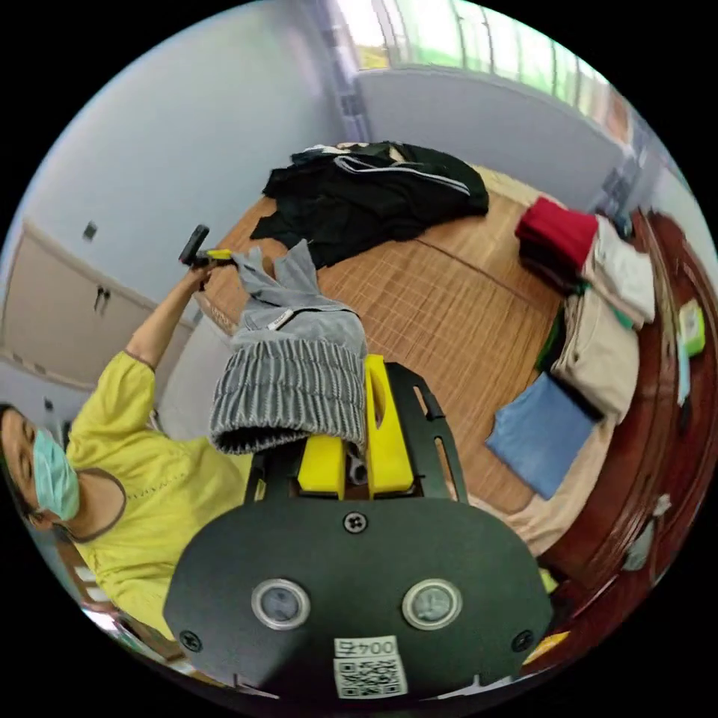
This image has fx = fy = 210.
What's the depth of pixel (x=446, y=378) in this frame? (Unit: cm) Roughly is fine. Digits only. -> 66
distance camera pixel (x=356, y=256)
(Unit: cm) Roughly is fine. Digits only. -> 82
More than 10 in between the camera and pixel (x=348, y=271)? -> Yes
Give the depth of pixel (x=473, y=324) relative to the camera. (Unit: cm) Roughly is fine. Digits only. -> 67
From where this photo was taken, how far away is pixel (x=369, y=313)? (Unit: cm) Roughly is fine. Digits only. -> 76
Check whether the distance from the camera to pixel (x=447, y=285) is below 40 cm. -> No
